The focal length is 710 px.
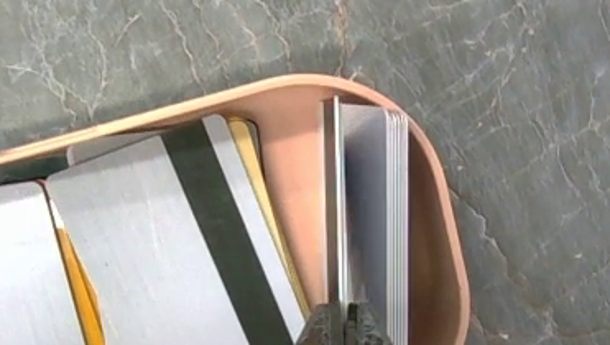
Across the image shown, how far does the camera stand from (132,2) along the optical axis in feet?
0.727

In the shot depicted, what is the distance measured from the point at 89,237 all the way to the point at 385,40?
107mm

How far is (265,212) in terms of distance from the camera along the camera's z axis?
21.5 cm

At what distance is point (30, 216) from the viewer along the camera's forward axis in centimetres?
21.6

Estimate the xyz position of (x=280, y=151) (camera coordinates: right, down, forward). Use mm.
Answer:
(-7, -6, 223)

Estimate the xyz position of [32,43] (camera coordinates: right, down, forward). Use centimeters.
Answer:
(-8.2, -3.8, 22.3)

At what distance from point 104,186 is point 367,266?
0.084 meters

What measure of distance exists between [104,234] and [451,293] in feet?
0.334

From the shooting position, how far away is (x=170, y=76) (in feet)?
0.737

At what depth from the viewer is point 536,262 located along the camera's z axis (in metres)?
0.233

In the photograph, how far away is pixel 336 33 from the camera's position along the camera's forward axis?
8.79 inches

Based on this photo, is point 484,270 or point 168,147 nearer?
point 168,147

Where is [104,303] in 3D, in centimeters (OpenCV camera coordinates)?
(-6.0, 3.9, 21.4)

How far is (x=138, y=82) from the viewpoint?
0.225 meters

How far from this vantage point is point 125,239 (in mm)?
212

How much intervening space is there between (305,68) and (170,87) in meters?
0.042

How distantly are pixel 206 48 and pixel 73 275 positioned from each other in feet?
0.263

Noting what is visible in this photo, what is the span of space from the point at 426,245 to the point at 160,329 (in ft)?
0.277

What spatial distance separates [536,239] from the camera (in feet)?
0.762
